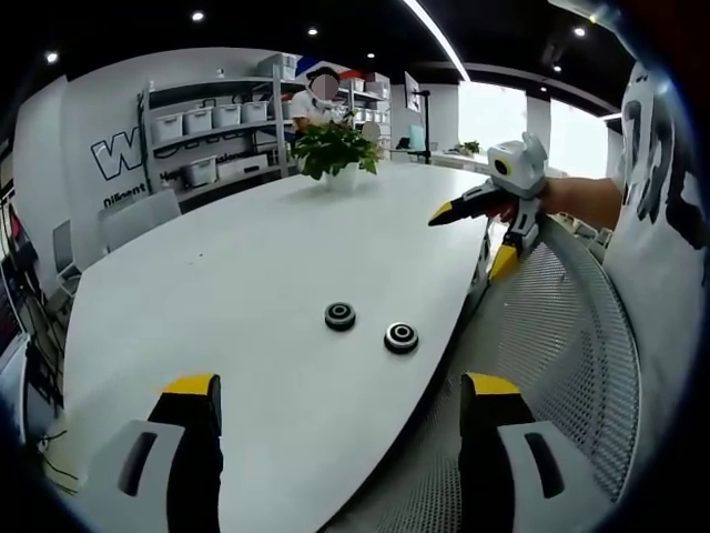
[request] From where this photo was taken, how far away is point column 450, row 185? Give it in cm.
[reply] The camera is 108.4 centimetres from point column 450, row 185.
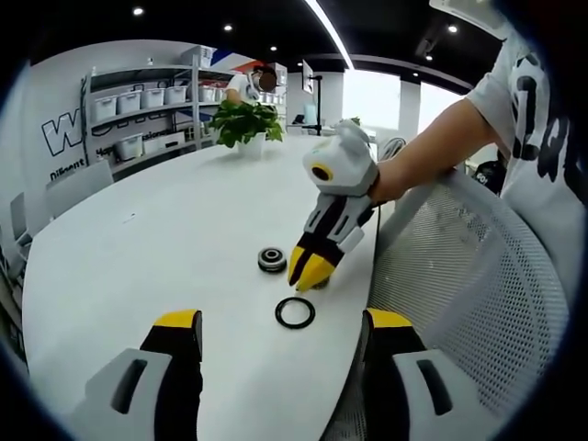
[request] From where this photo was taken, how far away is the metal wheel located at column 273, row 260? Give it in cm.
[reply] The camera is 27.6 centimetres from the metal wheel located at column 273, row 260.
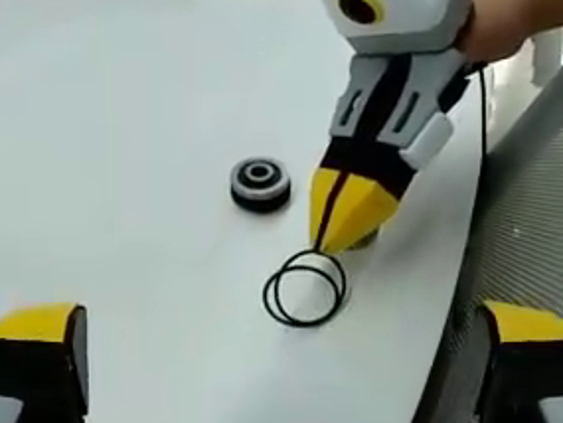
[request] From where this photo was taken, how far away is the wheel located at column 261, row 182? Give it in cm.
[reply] The camera is 29.0 centimetres from the wheel located at column 261, row 182.
